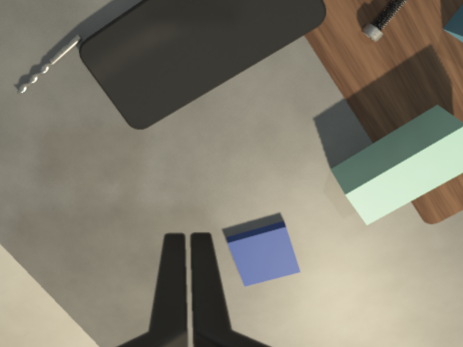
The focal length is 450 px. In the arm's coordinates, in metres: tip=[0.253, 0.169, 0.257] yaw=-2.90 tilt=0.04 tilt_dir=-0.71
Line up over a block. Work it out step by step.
Block: at (407, 164)
Spot straight below the gripper: (190, 52)
Offset right in the picture ≈ 0.143 m
Offset up in the picture ≈ -0.070 m
Picture right, in the arm's axes = (cos(yaw), sin(yaw)) = (cos(-2.90), sin(-2.90)) = (-0.971, -0.239)
Picture up, in the arm's axes = (-sin(yaw), cos(yaw)) = (0.239, -0.971)
Move = offset right · picture right + offset up · picture up = 0.143 · (-0.971, -0.239) + (-0.070) · (0.239, -0.971) = (-0.156, 0.034) m
Goal = tip + move = (0.253, 0.169) + (-0.156, 0.034) = (0.097, 0.203) m
Length of the move = √((-0.156)² + 0.034²) = 0.160 m
Already lined up (within 0.02 m)? 0.160 ≥ 0.02, so no
